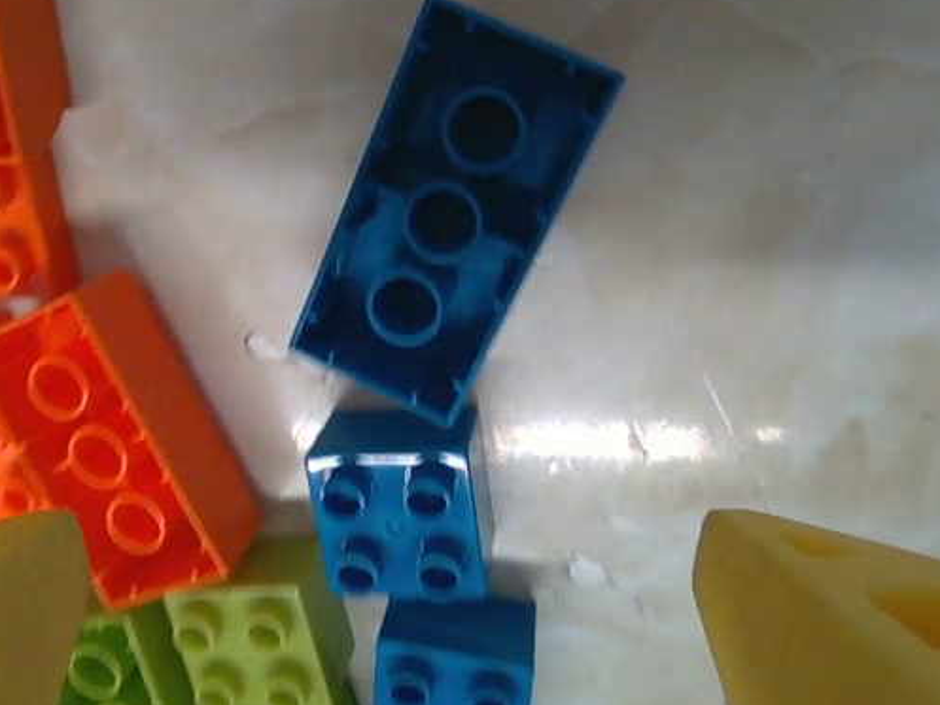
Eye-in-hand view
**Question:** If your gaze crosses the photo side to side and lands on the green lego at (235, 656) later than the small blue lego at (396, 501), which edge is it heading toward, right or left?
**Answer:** left

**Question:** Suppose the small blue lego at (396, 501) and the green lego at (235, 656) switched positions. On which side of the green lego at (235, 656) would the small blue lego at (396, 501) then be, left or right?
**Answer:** left

